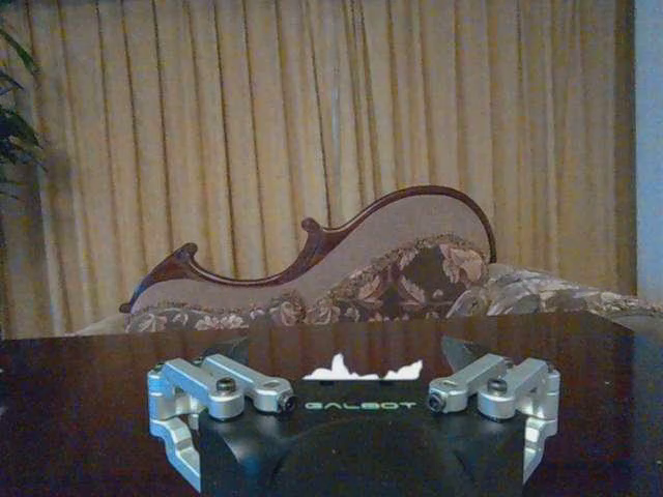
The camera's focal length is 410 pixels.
What distance separates the surface at (515, 54) from the camera? [meters] Leave out the unit.
2.23

Is it more than 1 meter from the camera to the surface at (570, 205)?
yes

Could you tell me how far apart the surface at (150, 94) and the surface at (211, 123) really are? [meters] Leave out the unit.
0.39

What's the range from the camera to the surface at (415, 97)? [meters] Leave out the unit.
2.27

The surface at (165, 89): less than 4 meters from camera?
yes

